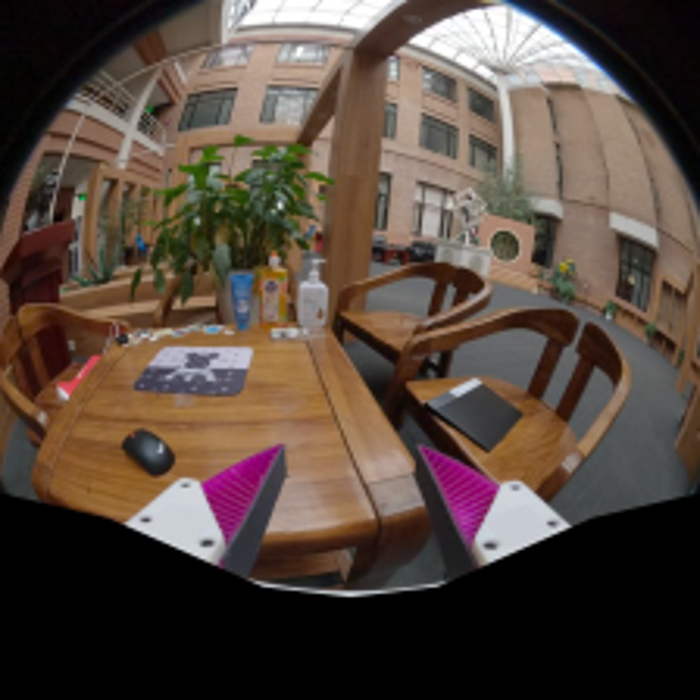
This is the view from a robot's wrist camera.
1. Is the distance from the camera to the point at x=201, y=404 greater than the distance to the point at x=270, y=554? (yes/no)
yes
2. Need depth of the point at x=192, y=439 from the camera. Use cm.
34.5 cm
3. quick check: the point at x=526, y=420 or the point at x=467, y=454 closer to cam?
the point at x=467, y=454
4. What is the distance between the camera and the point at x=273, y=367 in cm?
57.6 cm
